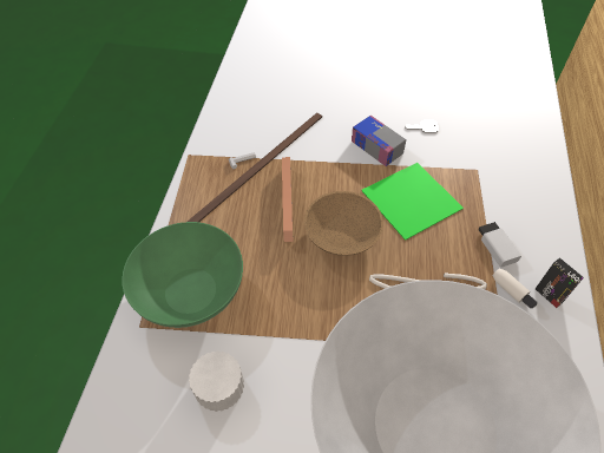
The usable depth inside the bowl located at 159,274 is 1.8 inches.
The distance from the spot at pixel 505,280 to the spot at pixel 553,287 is 1.9 inches.
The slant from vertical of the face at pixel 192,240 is 36°.
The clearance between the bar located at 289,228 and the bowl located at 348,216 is 0.6 inches.
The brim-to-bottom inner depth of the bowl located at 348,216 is 0.8 inches.
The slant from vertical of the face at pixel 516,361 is 41°.
